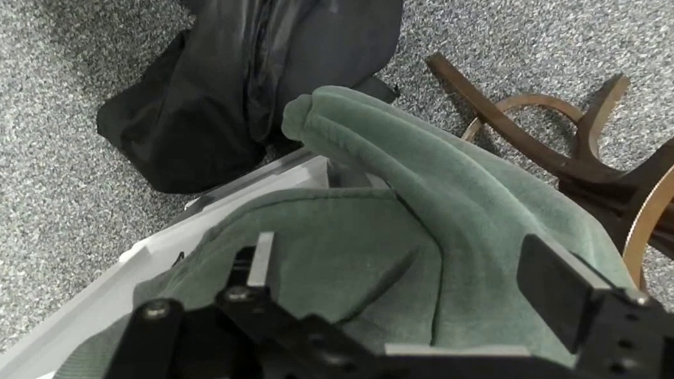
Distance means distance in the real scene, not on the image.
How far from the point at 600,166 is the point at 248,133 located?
541mm

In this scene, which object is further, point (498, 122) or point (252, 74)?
point (498, 122)

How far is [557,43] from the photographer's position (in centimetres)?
89.5

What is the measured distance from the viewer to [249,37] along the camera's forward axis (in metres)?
0.673

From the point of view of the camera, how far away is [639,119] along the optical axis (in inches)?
36.73

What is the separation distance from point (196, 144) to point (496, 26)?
2.028 feet

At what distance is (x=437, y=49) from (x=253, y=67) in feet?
1.285

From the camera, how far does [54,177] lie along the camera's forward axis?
916mm

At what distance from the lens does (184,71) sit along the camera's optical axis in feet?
2.203

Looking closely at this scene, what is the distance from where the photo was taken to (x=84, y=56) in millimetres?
867

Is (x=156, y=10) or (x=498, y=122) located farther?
(x=156, y=10)

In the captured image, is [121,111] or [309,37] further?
[121,111]

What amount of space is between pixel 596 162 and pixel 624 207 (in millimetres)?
155

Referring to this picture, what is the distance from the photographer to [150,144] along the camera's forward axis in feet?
2.517

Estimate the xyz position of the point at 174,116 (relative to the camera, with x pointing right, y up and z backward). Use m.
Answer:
(-0.266, 0.120, -0.704)

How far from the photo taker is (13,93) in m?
0.877

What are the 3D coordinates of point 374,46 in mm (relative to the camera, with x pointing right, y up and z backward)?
(62, 240, -744)

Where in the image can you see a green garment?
(356, 240)
